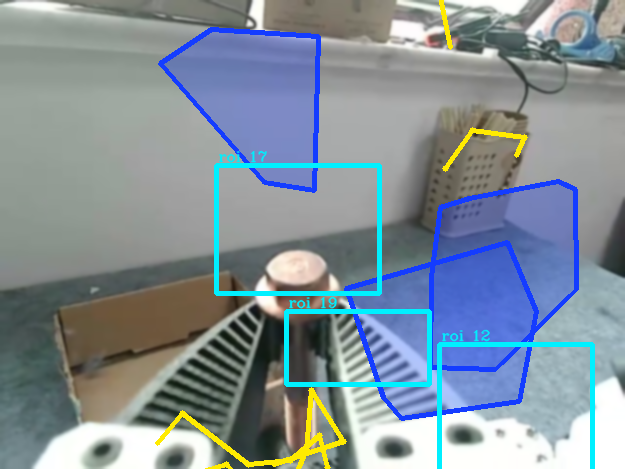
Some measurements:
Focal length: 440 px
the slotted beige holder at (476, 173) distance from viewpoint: 65 centimeters
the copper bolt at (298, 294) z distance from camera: 12 centimeters
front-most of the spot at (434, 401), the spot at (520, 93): the spot at (434, 401)
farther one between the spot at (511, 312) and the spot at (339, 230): the spot at (339, 230)
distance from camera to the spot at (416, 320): 48 centimeters
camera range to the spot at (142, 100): 45 centimeters
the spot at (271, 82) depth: 50 centimeters
